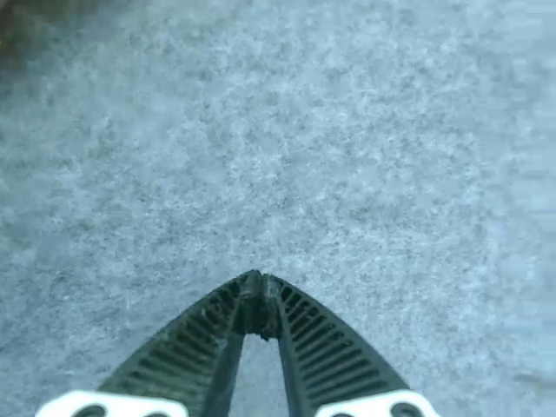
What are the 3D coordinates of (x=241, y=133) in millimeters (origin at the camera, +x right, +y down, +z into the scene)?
(-17, -28, 143)

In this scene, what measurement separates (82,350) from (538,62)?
0.663ft

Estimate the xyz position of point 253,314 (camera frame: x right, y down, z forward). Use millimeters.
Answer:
(-10, 31, 115)

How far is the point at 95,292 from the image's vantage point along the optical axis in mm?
131

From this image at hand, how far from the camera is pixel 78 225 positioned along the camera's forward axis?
13.3 centimetres

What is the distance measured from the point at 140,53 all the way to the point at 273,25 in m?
0.050

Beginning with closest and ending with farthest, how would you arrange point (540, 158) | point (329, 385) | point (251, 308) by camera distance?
point (329, 385)
point (251, 308)
point (540, 158)

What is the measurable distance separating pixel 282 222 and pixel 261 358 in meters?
0.047

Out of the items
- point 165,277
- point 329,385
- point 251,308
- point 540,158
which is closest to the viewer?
point 329,385

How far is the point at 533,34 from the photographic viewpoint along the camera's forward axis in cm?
16.1

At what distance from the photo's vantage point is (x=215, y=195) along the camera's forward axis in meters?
0.139

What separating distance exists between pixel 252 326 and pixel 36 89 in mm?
110

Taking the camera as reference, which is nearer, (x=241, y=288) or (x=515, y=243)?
(x=241, y=288)

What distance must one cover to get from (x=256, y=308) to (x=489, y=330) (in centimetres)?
9.0

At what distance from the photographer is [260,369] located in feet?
0.441

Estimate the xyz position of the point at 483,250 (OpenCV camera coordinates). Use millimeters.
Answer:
(74, 16, 148)

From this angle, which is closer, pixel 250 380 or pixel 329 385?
pixel 329 385

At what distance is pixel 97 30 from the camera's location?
14.1 centimetres

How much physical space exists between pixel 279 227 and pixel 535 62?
12.5cm

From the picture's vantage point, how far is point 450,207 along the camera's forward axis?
149 millimetres

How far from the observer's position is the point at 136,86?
14.1 centimetres

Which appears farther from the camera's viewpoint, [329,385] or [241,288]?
[241,288]

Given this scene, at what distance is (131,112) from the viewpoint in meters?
0.139
